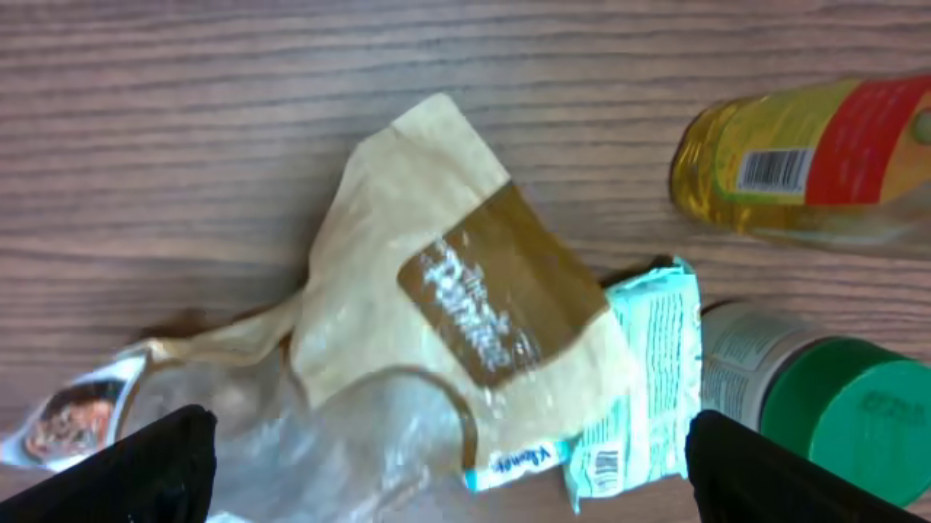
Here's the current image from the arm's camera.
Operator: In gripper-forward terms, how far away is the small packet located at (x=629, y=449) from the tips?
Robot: 9.7cm
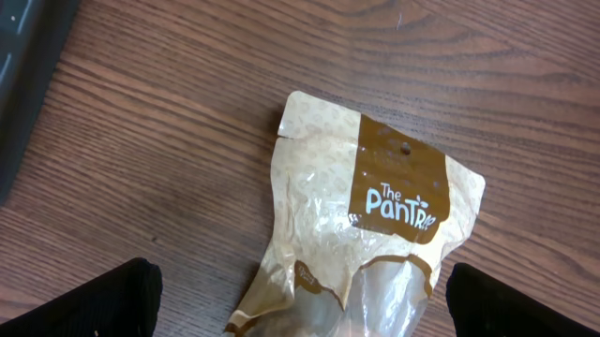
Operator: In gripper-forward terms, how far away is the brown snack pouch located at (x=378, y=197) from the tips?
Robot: 6.5cm
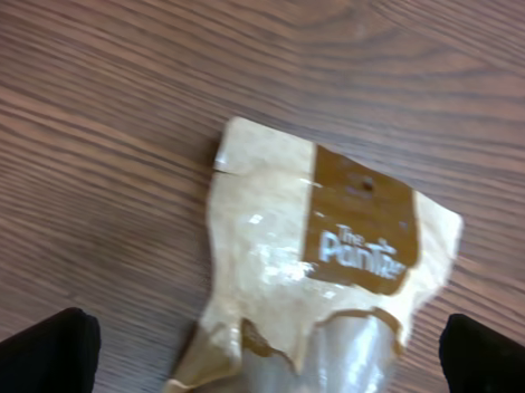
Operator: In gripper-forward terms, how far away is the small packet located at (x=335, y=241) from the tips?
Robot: 6.7cm
